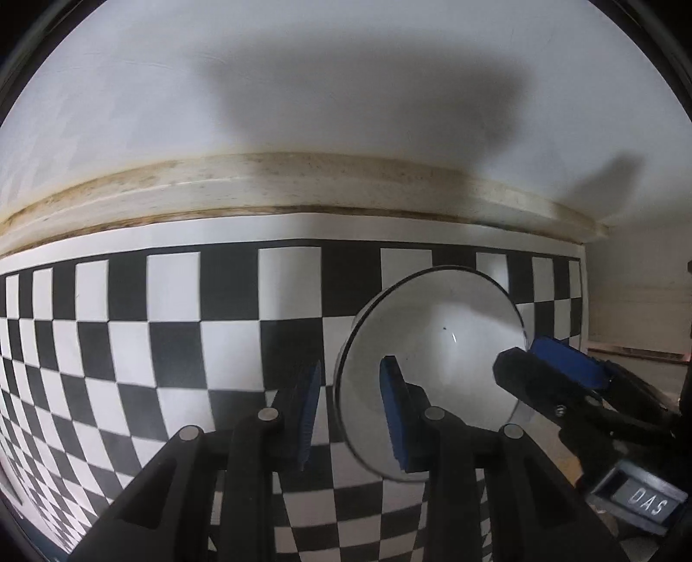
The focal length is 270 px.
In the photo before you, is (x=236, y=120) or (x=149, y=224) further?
(x=149, y=224)

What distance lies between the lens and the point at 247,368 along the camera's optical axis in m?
0.129

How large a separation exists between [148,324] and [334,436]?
0.409 ft

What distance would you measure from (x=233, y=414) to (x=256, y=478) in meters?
0.090

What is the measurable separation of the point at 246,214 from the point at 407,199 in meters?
0.087

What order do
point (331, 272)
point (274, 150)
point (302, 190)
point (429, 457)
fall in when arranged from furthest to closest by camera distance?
1. point (331, 272)
2. point (302, 190)
3. point (274, 150)
4. point (429, 457)

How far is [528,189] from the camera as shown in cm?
13.0

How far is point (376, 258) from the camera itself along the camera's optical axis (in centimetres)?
14.7

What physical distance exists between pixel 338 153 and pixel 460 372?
0.455ft

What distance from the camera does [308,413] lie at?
0.274ft

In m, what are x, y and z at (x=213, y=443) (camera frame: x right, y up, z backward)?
(-0.041, -0.045, -0.064)

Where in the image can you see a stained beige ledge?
[303,182]

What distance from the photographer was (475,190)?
0.126 metres

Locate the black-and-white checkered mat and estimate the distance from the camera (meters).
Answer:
(173, 337), 0.119 meters

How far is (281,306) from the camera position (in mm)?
134

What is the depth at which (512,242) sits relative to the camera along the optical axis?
174mm

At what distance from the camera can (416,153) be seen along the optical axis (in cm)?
10.4

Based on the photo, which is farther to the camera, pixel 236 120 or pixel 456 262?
pixel 456 262

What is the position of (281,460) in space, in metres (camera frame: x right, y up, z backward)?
(-0.019, -0.046, -0.062)
